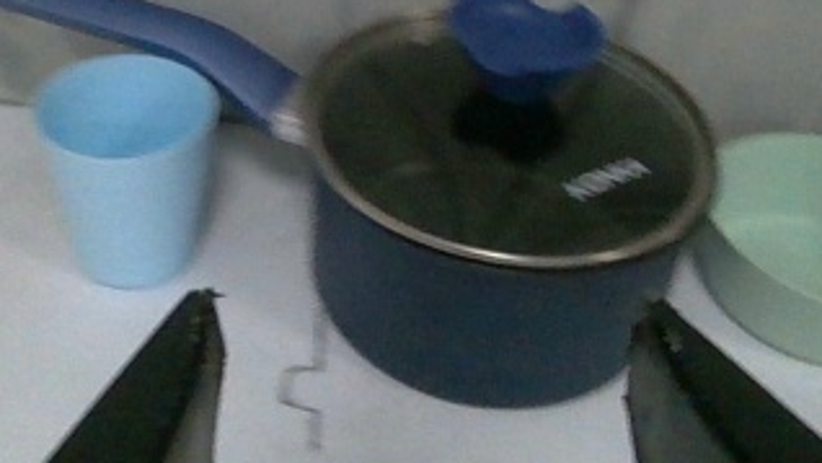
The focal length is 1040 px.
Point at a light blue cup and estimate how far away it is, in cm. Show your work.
Location: (122, 120)
Opposite edges: (126, 55), (126, 288)
Size in pixels = 288 - 55 = 233 px
Physical size ≈ 10.6 cm
Depth = focal length · physical size / size in pixels = 1040 · 10.6 / 233 = 47.3 cm
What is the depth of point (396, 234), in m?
0.377
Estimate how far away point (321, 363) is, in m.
0.439
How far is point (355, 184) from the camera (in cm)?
39.5
